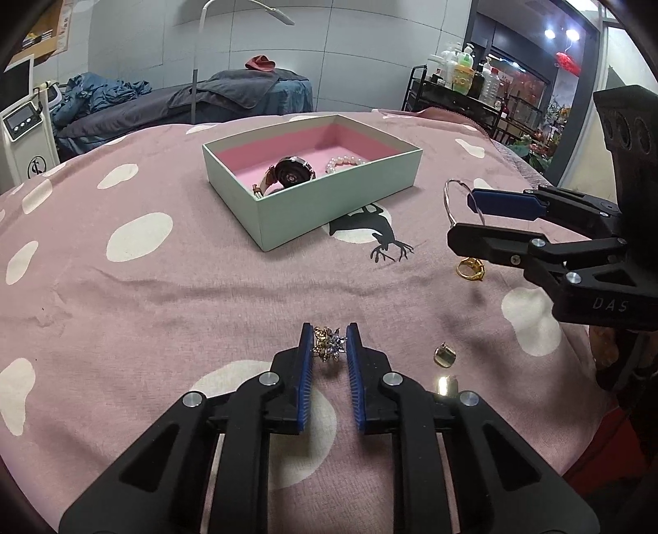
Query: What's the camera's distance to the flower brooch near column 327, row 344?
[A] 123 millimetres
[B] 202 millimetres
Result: [A] 123 millimetres
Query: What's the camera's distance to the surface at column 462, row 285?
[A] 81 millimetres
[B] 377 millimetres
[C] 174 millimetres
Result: [C] 174 millimetres
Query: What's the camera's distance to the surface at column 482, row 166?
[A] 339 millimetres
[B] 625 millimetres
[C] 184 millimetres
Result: [A] 339 millimetres
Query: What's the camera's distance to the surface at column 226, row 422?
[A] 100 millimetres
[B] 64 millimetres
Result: [B] 64 millimetres
